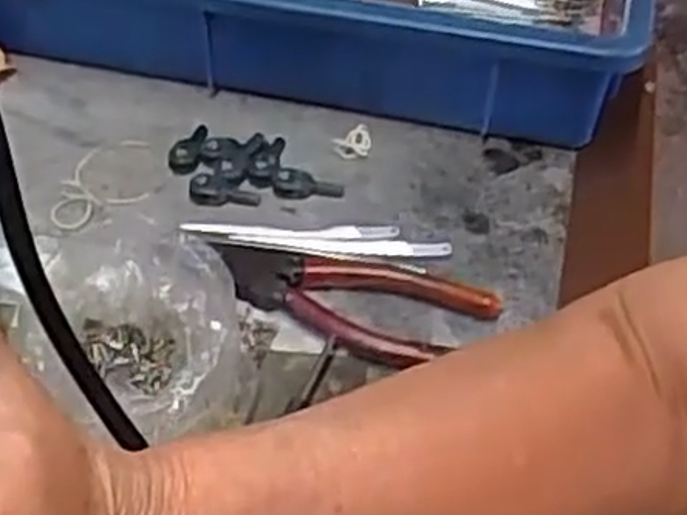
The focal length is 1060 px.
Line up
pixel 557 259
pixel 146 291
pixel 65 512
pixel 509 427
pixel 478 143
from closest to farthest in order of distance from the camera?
pixel 65 512, pixel 509 427, pixel 146 291, pixel 557 259, pixel 478 143

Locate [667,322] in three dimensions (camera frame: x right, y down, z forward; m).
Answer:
(0.098, 0.019, 0.321)

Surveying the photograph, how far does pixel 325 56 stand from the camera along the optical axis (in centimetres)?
52.3

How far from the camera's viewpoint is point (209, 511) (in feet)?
0.935

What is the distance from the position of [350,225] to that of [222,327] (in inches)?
4.80

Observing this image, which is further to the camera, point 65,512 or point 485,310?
point 485,310

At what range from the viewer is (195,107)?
1.849 feet

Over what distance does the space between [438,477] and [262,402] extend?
12.5 cm

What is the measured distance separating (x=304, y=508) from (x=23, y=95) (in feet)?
1.149

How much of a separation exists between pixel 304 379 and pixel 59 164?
0.181 meters

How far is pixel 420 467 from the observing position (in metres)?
0.313

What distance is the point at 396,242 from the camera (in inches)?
19.37

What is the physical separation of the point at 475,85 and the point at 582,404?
0.222 meters

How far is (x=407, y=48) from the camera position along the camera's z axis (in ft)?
1.649

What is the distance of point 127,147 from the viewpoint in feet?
1.764

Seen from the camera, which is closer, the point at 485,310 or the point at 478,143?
the point at 485,310

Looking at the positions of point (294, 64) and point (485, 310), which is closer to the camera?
point (485, 310)

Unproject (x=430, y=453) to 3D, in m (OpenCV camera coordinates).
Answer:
(0.025, 0.057, 0.314)

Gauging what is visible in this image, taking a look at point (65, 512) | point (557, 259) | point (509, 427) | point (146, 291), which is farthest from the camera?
point (557, 259)

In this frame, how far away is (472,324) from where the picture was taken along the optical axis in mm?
463

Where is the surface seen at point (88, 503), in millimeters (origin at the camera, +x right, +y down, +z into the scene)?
(-61, 58, 258)

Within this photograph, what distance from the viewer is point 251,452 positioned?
298mm

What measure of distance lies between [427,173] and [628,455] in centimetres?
22.7
